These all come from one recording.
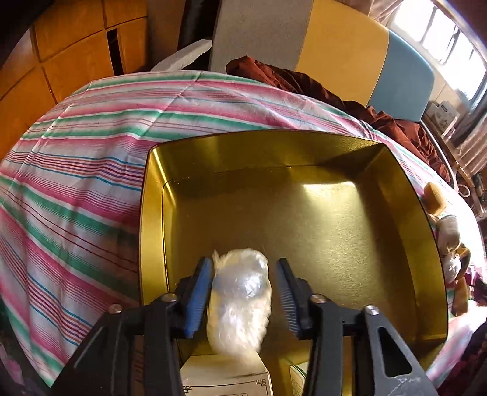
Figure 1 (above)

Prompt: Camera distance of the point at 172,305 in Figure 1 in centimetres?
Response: 6.9cm

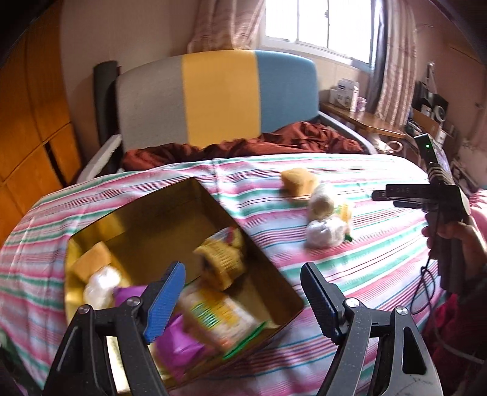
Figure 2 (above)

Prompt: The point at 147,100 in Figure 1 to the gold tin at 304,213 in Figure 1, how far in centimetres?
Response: 30.4cm

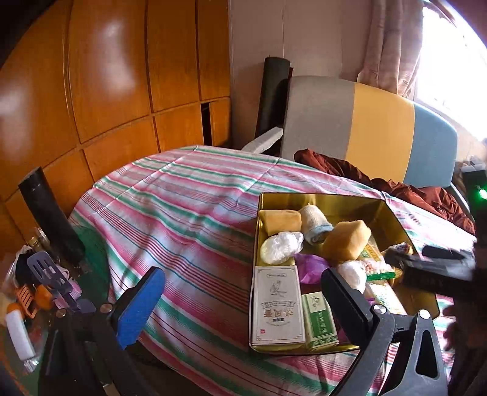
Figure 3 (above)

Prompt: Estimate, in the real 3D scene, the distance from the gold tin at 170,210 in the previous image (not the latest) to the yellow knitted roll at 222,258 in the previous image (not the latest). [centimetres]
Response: 18.0cm

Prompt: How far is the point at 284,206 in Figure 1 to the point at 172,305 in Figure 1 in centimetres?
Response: 13.8cm

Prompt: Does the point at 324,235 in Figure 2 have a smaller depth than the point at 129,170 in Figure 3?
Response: yes

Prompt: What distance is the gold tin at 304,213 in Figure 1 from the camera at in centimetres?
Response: 17.8cm

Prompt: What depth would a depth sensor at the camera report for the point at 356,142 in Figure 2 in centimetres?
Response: 68.1cm

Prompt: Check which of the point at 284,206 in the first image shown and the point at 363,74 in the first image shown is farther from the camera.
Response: the point at 363,74 in the first image shown

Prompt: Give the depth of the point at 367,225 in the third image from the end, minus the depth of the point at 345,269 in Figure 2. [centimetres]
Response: -6.7cm

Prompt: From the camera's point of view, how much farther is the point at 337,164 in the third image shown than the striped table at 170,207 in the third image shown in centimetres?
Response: 17.5cm

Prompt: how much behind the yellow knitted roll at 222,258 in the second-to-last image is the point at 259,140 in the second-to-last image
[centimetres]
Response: 43.9cm

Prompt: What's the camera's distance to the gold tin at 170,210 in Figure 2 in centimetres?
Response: 33.6cm

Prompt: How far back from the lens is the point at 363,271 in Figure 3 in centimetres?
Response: 20.2cm

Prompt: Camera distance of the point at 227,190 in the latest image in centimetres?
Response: 45.1cm

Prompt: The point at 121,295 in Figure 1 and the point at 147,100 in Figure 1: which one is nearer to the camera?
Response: the point at 121,295 in Figure 1

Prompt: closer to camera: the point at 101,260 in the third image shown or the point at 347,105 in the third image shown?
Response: the point at 101,260 in the third image shown

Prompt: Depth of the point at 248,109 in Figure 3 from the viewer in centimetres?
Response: 124.0cm

